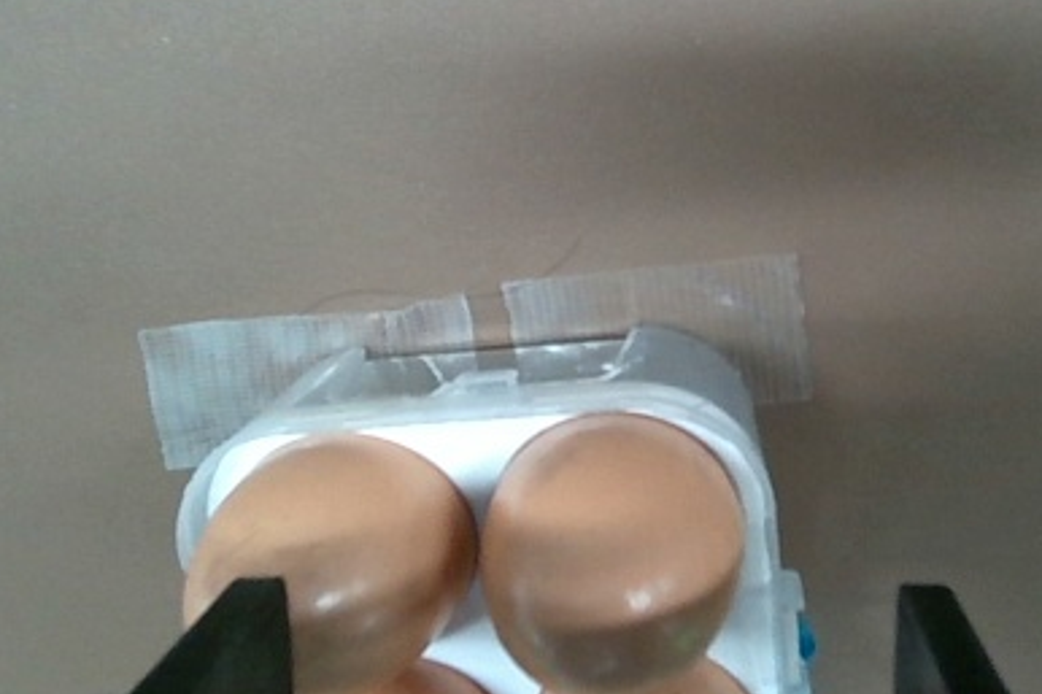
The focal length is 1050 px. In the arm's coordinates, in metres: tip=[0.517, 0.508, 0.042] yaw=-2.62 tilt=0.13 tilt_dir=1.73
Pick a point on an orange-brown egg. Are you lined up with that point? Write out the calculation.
Orange-brown egg: pixel (619, 549)
Spot straight below the gripper: (602, 608)
Gap right in the image ≈ 0.004 m
Gap up in the image ≈ 0.013 m
Image right, in the arm's axes = (cos(yaw), sin(yaw)) = (cos(-2.62), sin(-2.62)) = (-0.867, -0.498)
Image up, in the arm's axes = (-sin(yaw), cos(yaw)) = (0.498, -0.867)
Move = gap right × image right + gap up × image up = 0.004 × (-0.867, -0.498) + 0.013 × (0.498, -0.867) = (0.003, -0.013) m
New position = tip + move = (0.517, 0.508) + (0.003, -0.013) = (0.520, 0.495) m
Length of the move = √(0.003² + (-0.013)²) = 0.013 m
Lined up (within 0.02 m)? 0.013 < 0.02, so yes
